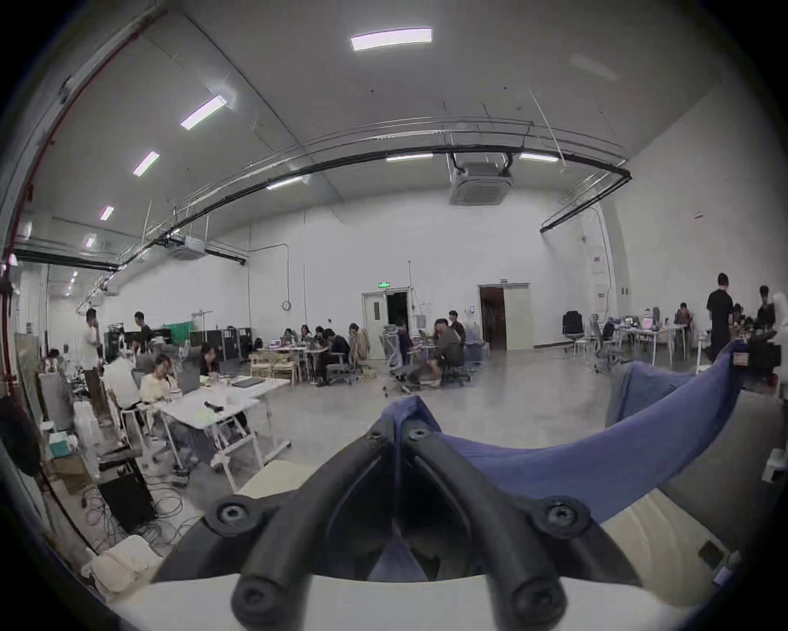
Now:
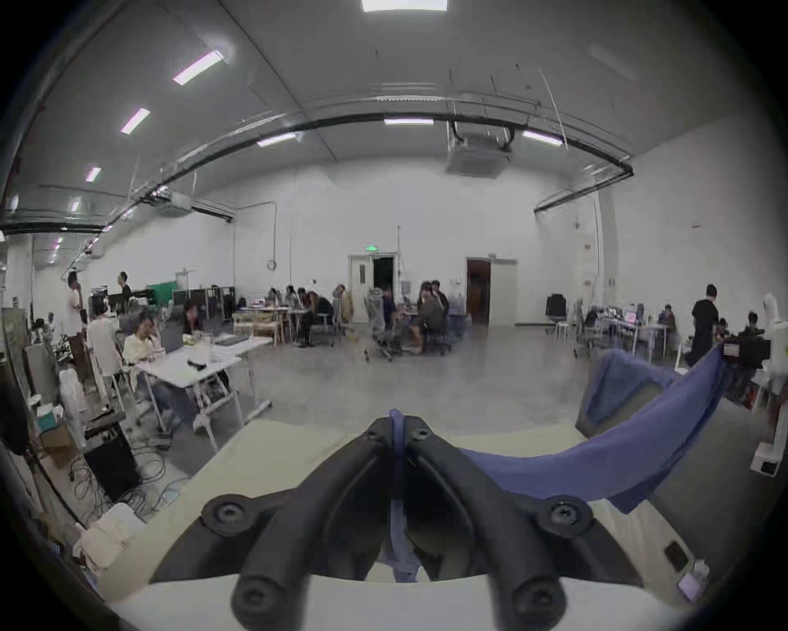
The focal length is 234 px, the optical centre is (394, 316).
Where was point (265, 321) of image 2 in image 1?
[282, 361]
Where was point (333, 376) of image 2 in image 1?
[352, 415]
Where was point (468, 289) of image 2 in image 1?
[483, 317]
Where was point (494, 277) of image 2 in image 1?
[508, 302]
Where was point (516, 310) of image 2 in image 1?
[533, 333]
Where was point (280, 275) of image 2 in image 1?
[295, 315]
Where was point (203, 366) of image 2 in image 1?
[221, 408]
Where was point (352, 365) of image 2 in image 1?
[371, 402]
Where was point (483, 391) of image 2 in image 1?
[506, 419]
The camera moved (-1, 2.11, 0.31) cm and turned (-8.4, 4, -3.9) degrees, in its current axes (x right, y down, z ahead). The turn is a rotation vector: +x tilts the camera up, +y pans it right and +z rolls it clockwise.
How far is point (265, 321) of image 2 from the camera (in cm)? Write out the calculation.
Same point in image 1: (282, 361)
Lens distortion: too large to triangulate
Depth by eye ≈ 474.3 cm
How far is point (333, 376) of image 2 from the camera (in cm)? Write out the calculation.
Same point in image 1: (352, 415)
Lens distortion: small
With the camera's turn undone = (352, 415) rotated by (8.4, -4, 3.9) degrees = (332, 374)
Shift in y = 374 − 376 = -2 px, too small to triangulate
Depth by eye ≈ 318.1 cm
